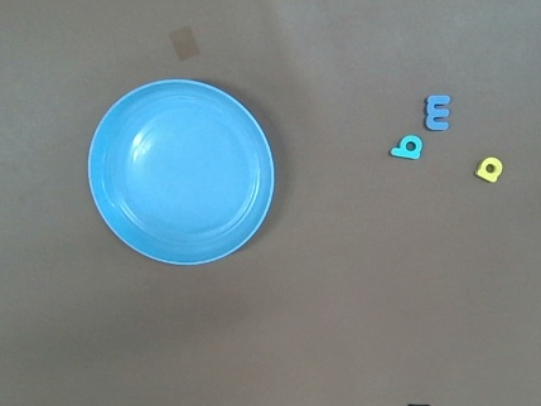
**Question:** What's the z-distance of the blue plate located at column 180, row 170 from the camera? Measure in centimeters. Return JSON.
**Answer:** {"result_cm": 54.5}

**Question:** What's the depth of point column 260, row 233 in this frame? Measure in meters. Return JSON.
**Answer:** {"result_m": 0.560}

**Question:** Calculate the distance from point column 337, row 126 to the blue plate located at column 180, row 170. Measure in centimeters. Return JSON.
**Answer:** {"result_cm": 17.8}

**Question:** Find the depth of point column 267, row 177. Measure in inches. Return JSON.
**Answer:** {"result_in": 20.8}

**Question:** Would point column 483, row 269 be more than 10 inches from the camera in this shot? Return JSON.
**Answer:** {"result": true}

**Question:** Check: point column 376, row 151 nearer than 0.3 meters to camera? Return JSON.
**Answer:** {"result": false}

